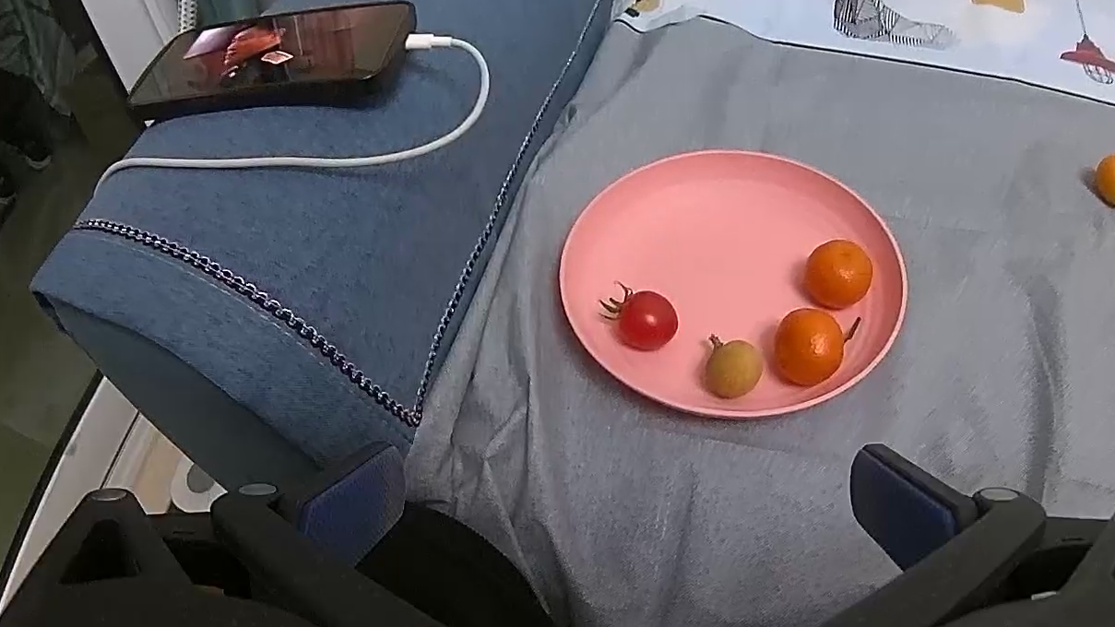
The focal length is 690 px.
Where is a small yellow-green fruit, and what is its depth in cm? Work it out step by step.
Position in the image: (732, 367)
Opposite edges: (734, 340), (734, 399)
Span in pixels = 399 - 340 = 59 px
Actual span ~ 3.0 cm
Depth = focal length * actual span / span in pixels = 690 * 3.0 / 59 = 35.1 cm
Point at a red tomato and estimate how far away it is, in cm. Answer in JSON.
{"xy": [647, 320], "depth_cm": 36.4}
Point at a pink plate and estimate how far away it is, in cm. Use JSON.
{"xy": [725, 212], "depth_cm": 43.4}
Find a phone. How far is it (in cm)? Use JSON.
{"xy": [278, 55], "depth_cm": 30.5}
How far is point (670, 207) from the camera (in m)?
0.44
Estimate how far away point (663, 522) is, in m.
0.32
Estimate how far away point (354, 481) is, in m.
0.11
